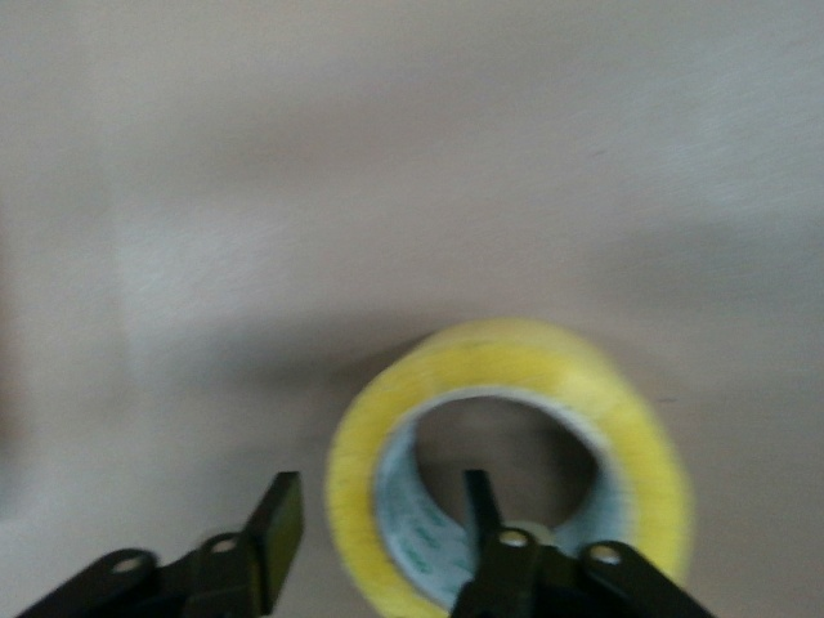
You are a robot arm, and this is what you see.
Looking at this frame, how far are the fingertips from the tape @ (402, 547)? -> Something like 0.027 m.
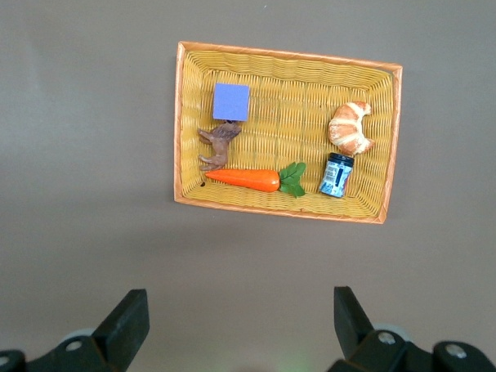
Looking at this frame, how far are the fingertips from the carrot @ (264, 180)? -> Something like 0.437 m.
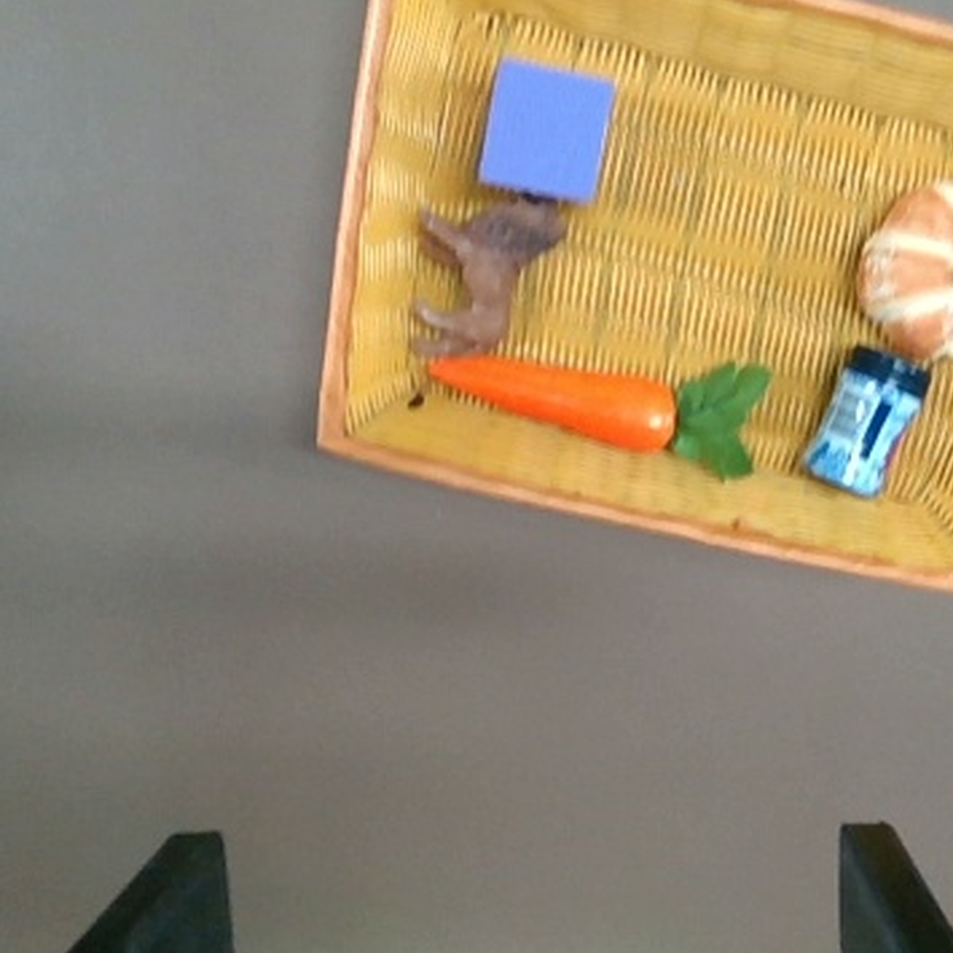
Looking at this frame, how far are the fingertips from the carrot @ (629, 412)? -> Something like 0.429 m.
